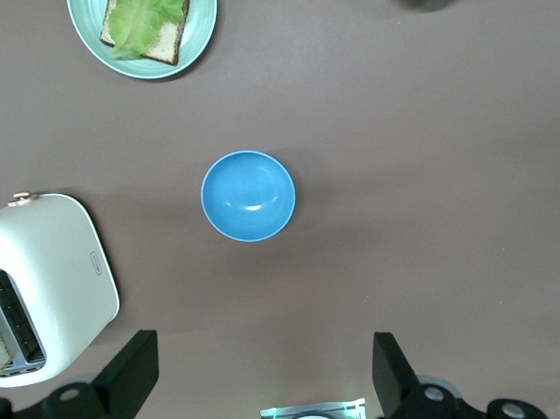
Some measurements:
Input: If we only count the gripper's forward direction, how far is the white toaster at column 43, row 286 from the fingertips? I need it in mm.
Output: Roughly 278 mm
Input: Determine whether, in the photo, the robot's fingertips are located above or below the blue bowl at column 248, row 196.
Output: Below
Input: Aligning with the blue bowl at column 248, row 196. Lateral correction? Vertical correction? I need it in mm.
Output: 55 mm to the left and 35 mm up
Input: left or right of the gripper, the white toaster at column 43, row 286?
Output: Left
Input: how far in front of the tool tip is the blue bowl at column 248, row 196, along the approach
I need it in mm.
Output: Roughly 404 mm
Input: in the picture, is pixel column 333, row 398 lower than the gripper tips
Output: Yes
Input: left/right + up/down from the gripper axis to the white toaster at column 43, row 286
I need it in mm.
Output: 295 mm to the left and 68 mm down
